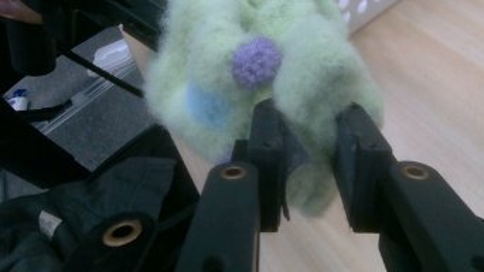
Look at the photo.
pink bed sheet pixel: can't see any pink bed sheet
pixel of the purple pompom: (x=256, y=63)
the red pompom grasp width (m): not in this picture
